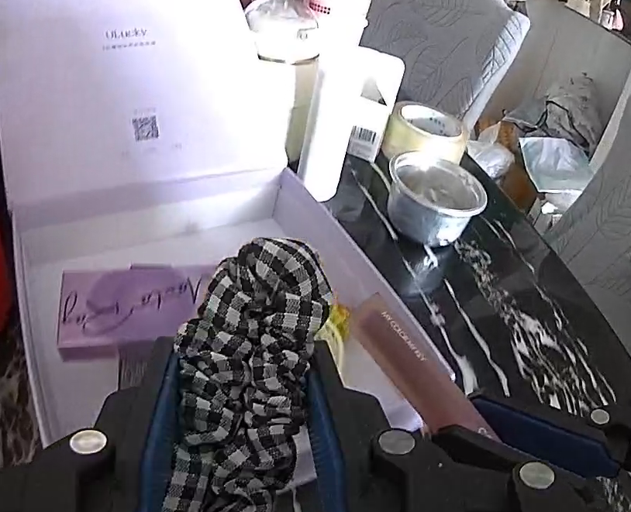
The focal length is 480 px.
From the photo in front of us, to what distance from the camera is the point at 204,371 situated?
105 millimetres

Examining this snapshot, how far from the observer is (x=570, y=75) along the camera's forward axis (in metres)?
1.95

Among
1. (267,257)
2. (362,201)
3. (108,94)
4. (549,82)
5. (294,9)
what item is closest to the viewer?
(267,257)

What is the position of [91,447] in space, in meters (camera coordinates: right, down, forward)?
(-0.038, 0.034, 0.072)

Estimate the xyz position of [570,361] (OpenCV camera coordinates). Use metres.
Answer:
(0.229, 0.094, 0.374)

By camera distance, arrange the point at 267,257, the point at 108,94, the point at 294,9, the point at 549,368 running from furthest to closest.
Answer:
1. the point at 294,9
2. the point at 549,368
3. the point at 108,94
4. the point at 267,257

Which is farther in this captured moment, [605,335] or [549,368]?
[605,335]

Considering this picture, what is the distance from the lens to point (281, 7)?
15.88 inches

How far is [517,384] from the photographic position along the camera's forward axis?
1.134 feet

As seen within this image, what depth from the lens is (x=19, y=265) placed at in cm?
25.5

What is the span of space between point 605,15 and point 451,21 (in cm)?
199.9

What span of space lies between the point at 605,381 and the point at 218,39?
0.46 m

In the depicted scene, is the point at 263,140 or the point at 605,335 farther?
the point at 605,335

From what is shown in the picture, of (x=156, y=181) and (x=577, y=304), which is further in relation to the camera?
(x=577, y=304)

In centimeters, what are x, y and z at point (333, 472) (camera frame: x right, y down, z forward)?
(0.4, 3.8, 7.8)

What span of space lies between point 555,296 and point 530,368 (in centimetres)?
10.9

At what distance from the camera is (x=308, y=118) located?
0.42 metres

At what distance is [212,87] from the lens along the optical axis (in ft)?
1.19

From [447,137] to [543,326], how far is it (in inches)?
10.51

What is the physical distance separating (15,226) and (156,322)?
142 mm

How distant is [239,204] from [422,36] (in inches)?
21.78

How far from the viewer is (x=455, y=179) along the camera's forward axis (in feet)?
1.52

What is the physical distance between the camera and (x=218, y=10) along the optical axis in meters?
0.38
